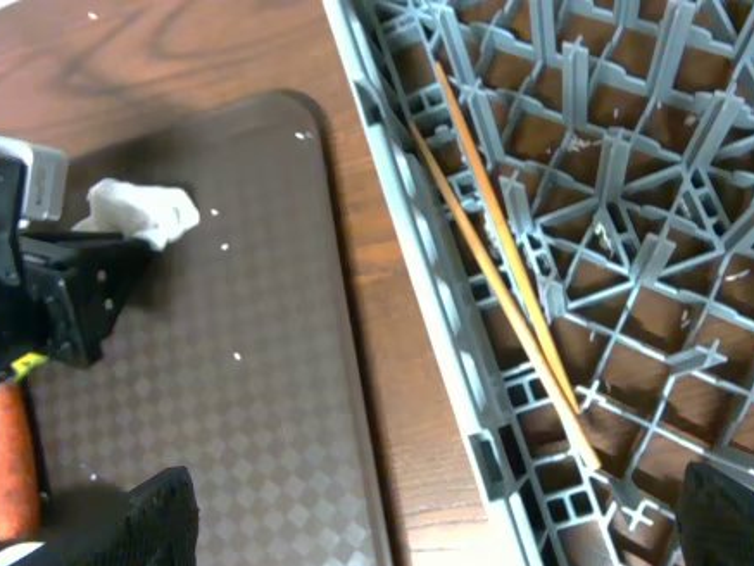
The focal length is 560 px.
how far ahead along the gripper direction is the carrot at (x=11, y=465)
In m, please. Approximately 0.235 m.
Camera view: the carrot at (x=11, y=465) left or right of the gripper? Left.
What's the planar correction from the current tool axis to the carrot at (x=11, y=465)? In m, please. 0.304 m to the left, 0.191 m down.
